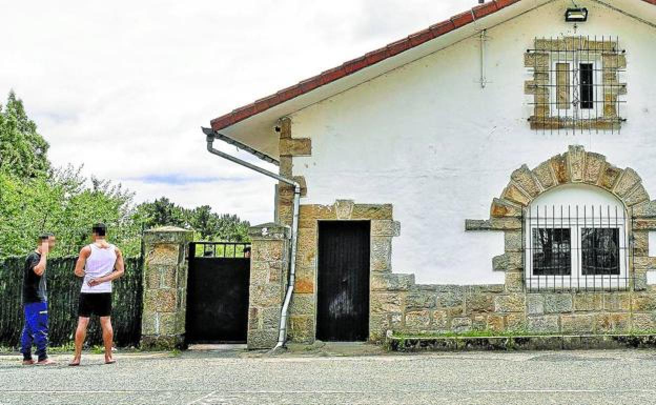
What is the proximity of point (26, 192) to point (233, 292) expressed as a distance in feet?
19.7

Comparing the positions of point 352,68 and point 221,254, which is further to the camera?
point 221,254

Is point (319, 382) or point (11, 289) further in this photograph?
point (11, 289)

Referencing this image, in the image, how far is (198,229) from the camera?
28.9m

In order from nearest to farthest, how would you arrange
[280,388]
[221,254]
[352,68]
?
[280,388], [352,68], [221,254]

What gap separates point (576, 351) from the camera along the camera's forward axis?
1017 cm

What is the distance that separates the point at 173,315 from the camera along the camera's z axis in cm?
1076

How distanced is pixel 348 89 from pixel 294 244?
2.44 meters

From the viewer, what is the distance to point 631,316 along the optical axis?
11.2 meters

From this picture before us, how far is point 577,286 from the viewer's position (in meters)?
11.2

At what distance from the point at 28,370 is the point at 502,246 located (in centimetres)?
662

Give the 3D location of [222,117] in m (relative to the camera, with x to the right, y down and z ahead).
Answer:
(-1.53, -1.23, 11.12)

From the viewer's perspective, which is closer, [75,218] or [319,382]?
[319,382]

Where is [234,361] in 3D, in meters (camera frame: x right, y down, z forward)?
(-1.18, 2.00, 9.67)

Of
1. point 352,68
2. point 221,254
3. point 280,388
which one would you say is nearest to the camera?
point 280,388

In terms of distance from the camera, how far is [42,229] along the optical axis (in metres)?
13.9

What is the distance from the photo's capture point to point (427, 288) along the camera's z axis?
11234mm

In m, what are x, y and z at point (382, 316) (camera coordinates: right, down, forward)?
(0.80, 1.65, 11.15)

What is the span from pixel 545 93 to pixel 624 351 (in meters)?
3.91

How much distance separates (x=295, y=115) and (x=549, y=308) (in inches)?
184

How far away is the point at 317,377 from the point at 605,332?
5056 mm

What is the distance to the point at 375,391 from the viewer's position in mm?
7305

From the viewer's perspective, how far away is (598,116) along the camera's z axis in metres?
11.5
